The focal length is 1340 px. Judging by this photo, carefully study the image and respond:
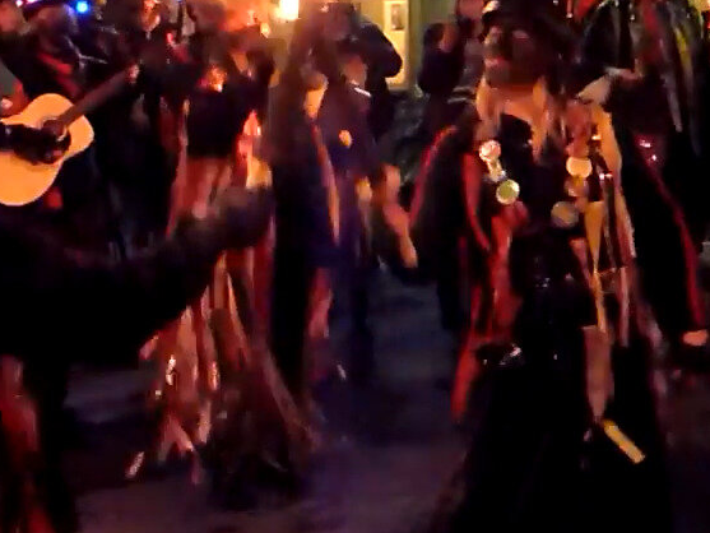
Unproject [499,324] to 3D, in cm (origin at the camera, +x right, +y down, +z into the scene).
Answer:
(39, 15, 358)

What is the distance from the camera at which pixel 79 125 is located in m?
5.33

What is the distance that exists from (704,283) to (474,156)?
4802 millimetres

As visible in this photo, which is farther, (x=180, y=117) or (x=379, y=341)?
(x=379, y=341)

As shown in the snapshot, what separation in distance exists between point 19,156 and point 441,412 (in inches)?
89.1

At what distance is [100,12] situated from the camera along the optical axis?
9.79m

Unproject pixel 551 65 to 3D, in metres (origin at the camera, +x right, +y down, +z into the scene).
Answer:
(0.52, -0.53, 3.48)

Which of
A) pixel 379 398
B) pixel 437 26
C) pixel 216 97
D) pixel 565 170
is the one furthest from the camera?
pixel 437 26

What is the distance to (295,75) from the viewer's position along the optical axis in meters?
2.97

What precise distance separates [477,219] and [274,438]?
1.99 metres

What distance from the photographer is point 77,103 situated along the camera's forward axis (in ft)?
16.3

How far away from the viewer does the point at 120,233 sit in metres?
8.02

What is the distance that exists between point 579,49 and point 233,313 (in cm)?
195

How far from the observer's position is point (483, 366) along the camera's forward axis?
11.9ft

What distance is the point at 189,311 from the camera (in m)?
5.11

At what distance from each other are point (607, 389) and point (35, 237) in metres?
1.76

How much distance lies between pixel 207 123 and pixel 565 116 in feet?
6.22

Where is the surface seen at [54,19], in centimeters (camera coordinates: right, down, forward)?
(-149, -123, 668)

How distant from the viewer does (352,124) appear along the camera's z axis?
641 centimetres

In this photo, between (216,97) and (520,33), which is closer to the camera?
(520,33)

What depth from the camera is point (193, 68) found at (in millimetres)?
5269

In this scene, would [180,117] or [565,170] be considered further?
[180,117]

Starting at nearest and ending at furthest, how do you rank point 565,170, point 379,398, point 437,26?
1. point 565,170
2. point 379,398
3. point 437,26
